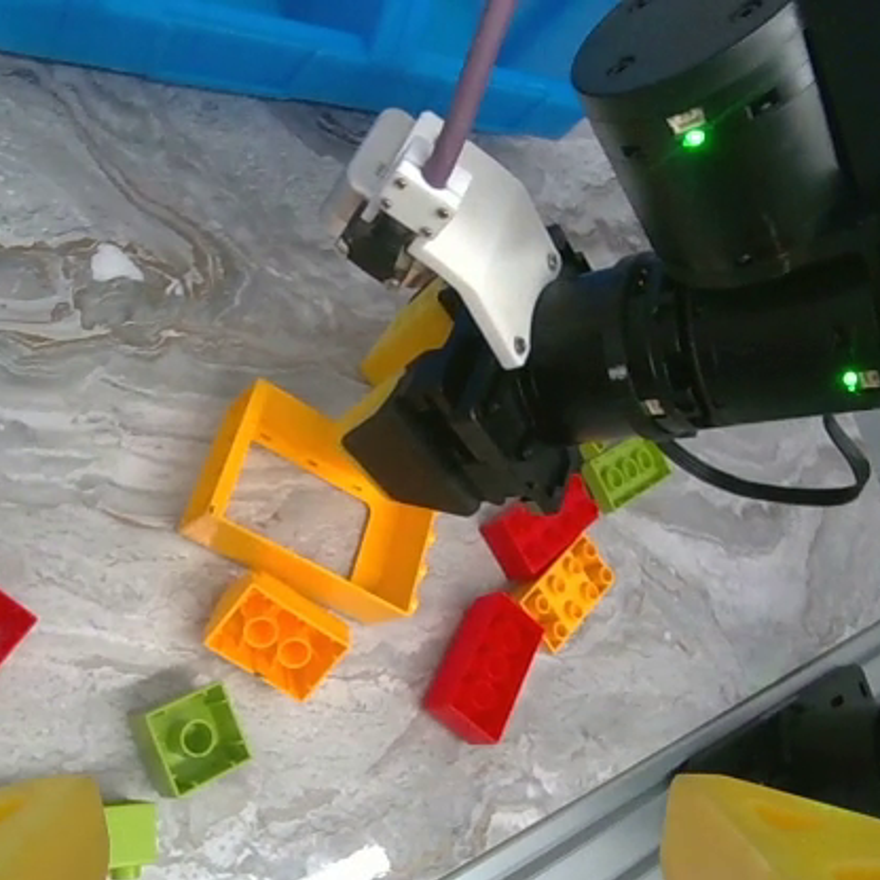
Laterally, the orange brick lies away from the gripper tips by 4 cm to the left.
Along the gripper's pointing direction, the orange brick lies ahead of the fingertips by 20 cm.
